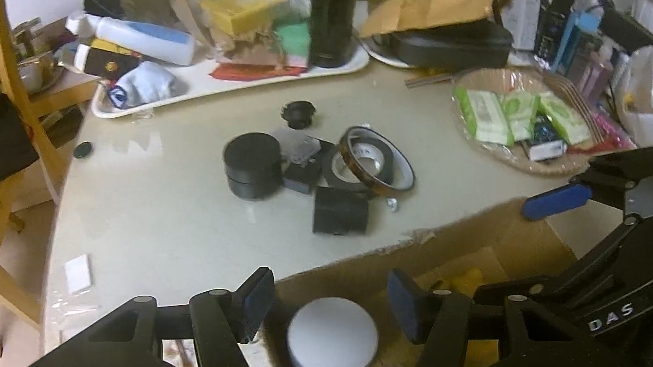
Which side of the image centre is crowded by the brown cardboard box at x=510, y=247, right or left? Right
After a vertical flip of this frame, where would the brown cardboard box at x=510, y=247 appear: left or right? Right
